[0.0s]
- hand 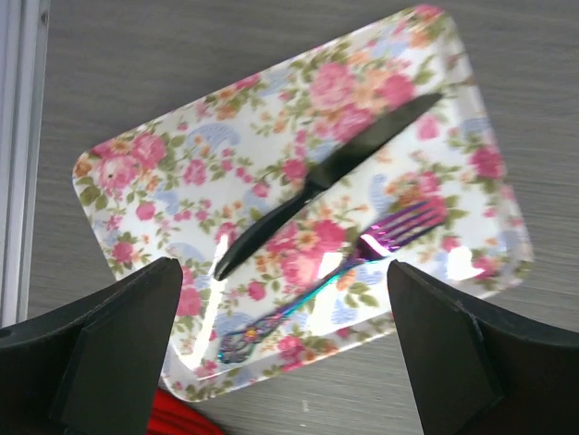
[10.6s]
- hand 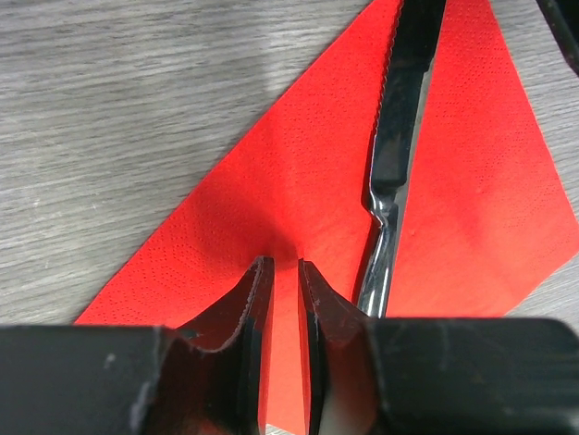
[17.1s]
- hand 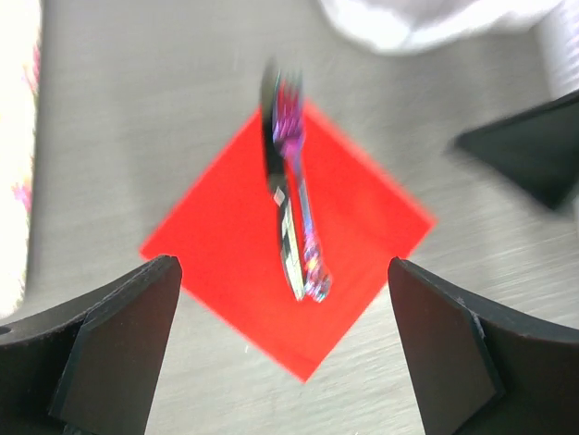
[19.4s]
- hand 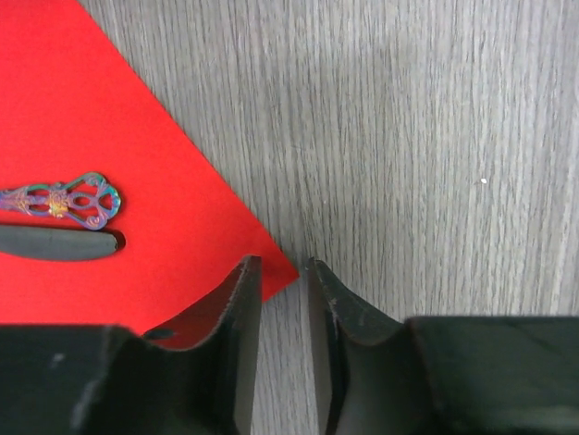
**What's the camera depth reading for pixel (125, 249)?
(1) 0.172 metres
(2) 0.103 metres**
1

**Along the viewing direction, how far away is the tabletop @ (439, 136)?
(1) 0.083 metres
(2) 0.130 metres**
2

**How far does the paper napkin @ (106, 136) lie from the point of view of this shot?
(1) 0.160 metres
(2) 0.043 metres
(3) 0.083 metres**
1

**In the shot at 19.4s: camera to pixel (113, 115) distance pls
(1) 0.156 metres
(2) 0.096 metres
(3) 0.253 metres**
1

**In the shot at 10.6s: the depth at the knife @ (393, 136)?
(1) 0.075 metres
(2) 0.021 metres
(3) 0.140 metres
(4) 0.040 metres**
3

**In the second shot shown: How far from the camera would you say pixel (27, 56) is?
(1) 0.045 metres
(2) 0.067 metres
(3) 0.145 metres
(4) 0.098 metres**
4

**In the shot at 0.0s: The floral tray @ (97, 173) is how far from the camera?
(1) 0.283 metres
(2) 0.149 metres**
1

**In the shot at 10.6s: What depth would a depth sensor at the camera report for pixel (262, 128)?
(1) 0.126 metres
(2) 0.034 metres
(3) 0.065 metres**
1

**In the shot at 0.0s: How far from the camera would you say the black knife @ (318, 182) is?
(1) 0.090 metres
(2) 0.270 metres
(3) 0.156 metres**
2

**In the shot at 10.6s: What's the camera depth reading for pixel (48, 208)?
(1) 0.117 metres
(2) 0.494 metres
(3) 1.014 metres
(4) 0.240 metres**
1

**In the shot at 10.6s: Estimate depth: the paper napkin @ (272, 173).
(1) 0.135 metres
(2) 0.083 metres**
1

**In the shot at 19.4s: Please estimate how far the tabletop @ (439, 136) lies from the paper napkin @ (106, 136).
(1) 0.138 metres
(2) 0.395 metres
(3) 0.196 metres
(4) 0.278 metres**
1

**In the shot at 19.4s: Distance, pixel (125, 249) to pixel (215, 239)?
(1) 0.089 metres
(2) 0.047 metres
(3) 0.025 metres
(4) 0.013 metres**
2

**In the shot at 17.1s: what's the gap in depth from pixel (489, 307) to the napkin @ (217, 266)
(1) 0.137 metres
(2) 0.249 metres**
2

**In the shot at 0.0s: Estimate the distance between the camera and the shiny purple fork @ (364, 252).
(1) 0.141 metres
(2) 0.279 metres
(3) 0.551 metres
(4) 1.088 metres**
2

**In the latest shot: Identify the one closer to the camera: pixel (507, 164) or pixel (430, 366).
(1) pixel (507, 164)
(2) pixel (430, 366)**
2

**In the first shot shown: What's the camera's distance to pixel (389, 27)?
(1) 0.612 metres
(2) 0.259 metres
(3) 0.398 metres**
2

